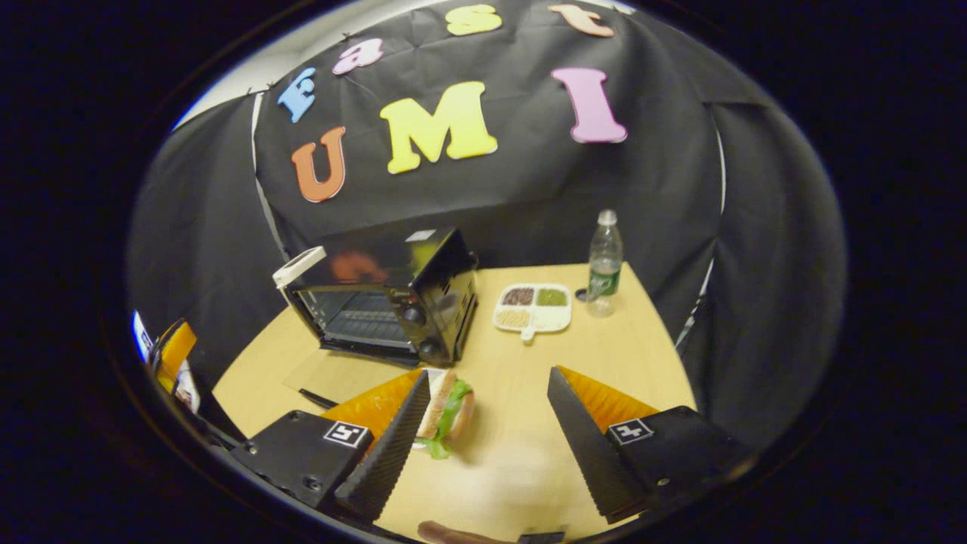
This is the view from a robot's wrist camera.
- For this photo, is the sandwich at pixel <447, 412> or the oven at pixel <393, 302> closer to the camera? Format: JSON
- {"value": "sandwich"}
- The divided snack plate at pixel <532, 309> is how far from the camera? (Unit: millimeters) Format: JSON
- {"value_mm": 492}
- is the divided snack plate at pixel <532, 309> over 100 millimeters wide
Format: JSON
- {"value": true}
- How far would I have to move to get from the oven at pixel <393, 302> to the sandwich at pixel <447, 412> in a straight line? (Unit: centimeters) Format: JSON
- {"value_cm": 18.3}
